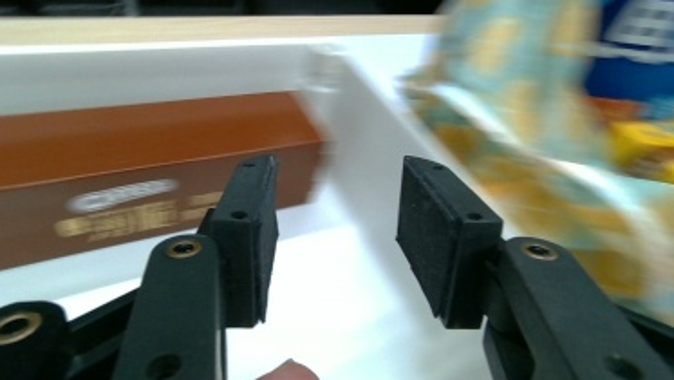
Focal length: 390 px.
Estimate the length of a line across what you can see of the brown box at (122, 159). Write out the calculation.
Actual size ≈ 6.6 cm
Opposite edges: (118, 108), (129, 239)
Apparent size = √((129 - 118)² + (239 - 108)²) = 131 px
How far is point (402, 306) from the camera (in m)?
0.212
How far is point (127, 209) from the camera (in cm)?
18.8
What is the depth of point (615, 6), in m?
0.175
